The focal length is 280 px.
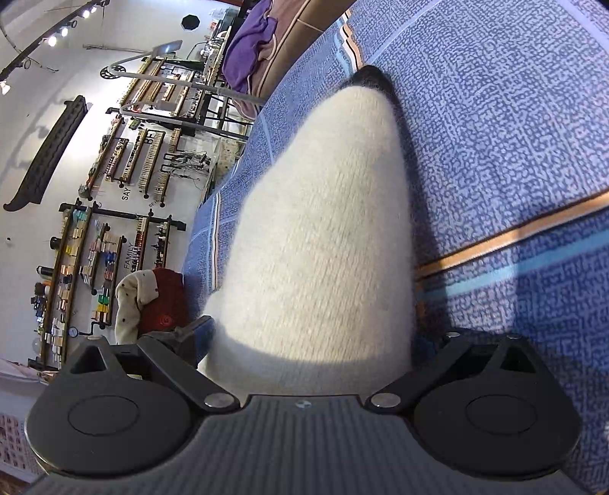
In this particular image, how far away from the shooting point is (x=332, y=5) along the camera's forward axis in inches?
18.71

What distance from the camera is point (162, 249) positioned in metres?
2.86

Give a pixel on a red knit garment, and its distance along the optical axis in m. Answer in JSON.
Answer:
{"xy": [166, 305], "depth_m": 0.420}

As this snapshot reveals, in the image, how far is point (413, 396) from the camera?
58mm

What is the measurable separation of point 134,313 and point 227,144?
3740 mm

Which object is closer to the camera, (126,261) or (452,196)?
(452,196)

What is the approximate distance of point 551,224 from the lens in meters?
0.08

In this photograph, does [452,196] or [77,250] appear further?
[77,250]

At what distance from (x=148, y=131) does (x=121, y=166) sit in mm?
818

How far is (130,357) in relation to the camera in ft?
0.23

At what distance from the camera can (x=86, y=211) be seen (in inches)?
98.23

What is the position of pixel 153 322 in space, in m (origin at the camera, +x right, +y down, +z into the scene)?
(-0.240, 0.106, 0.392)

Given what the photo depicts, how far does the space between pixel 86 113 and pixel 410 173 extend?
4.95 metres

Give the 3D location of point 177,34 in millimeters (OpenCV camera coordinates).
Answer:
(-2655, -4429, 4111)

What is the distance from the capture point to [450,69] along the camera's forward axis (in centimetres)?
11.9

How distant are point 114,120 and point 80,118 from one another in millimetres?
596

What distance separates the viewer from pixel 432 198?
0.443 ft

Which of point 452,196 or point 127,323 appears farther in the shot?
point 127,323

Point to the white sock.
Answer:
(324, 235)
